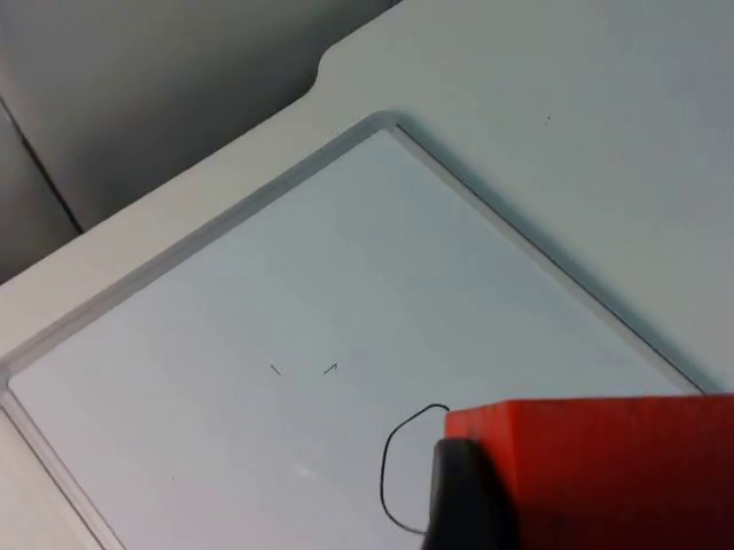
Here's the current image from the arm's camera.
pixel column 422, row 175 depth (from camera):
59 centimeters.
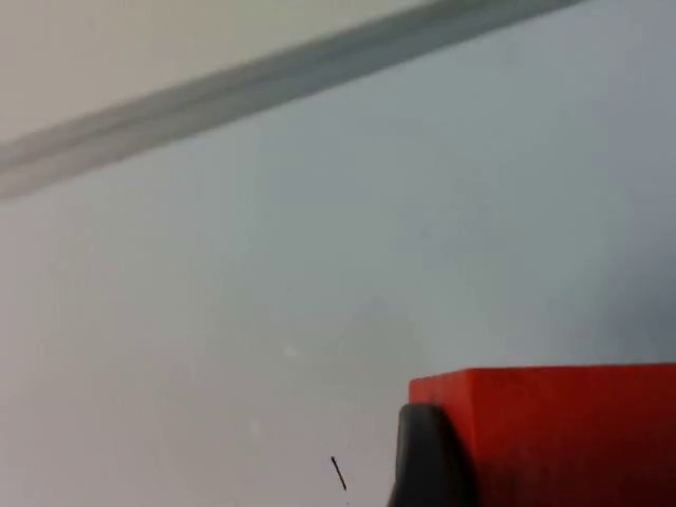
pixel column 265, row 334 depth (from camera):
23 centimeters.
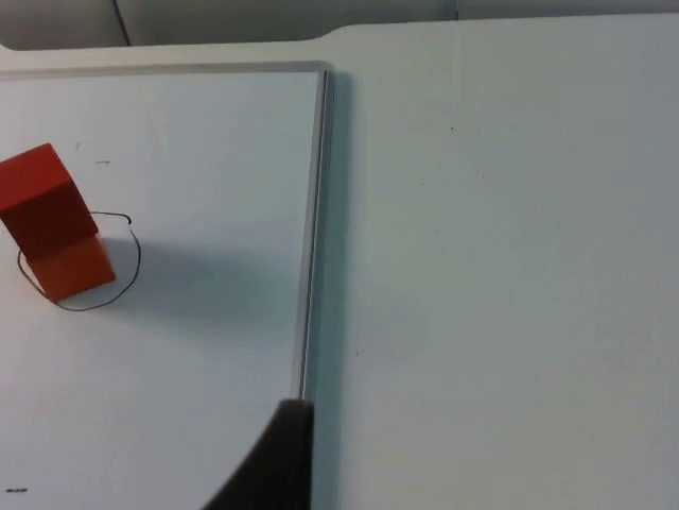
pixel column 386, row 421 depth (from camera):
41 centimeters.
